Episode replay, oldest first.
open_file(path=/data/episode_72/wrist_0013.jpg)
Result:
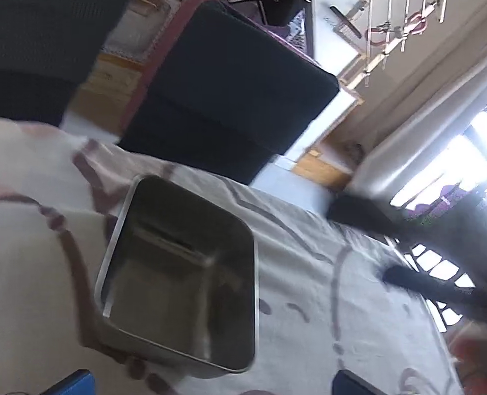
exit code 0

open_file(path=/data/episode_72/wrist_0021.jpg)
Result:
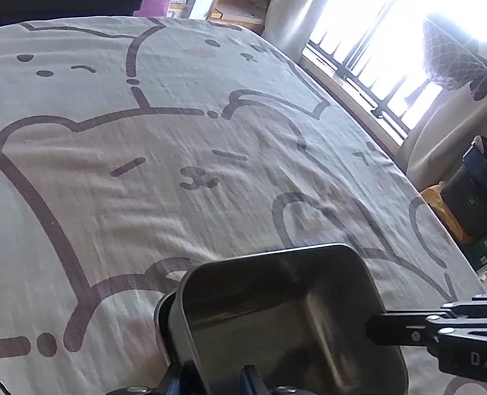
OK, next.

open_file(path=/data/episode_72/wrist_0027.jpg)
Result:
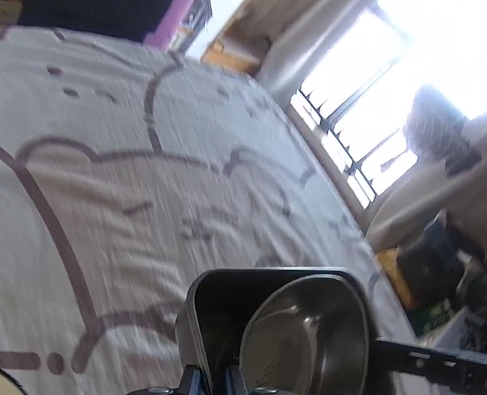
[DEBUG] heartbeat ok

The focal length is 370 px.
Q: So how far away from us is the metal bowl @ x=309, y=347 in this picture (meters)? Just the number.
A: 0.207
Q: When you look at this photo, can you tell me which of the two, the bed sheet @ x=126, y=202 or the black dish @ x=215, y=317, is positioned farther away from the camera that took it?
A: bed sheet
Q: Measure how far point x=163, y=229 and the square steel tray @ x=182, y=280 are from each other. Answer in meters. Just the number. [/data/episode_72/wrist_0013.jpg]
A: 0.044
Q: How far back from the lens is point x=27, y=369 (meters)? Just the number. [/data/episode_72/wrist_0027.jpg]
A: 0.185
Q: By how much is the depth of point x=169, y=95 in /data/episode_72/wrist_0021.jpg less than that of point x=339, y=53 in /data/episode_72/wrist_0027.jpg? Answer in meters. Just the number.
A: 2.404
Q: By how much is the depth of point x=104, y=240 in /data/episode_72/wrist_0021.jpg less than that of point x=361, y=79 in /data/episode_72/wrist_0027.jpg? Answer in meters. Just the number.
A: 2.445
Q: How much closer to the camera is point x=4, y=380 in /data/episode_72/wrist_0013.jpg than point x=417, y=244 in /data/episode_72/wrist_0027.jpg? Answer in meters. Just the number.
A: 1.651
